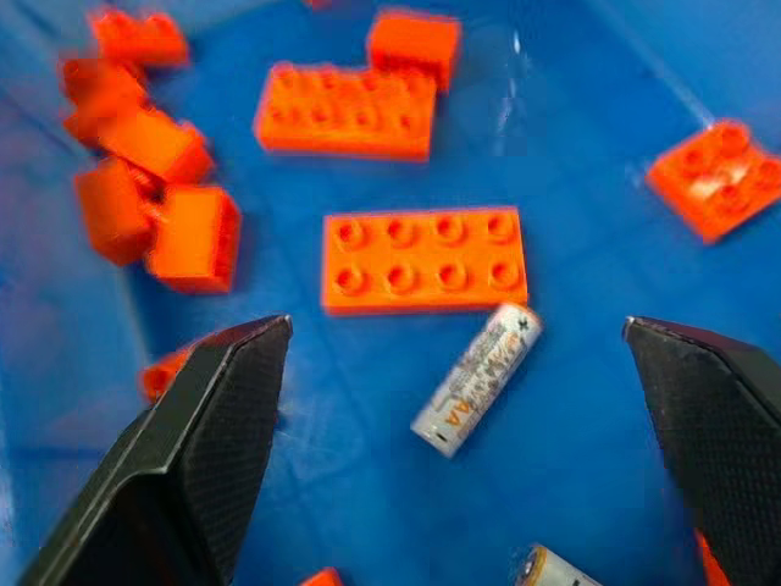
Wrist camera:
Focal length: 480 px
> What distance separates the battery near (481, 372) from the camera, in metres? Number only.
0.137
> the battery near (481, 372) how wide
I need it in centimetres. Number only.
1.4
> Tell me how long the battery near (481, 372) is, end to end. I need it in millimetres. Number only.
48
